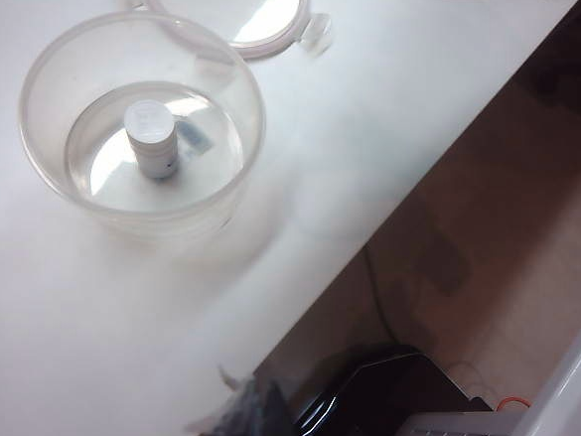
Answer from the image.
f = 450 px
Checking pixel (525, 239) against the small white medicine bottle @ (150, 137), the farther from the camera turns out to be pixel (525, 239).
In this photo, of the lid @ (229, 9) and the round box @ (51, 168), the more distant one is the lid.
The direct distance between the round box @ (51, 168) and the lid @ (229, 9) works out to 221 millimetres.
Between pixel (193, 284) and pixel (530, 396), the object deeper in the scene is pixel (530, 396).
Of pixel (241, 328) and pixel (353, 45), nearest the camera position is pixel (241, 328).
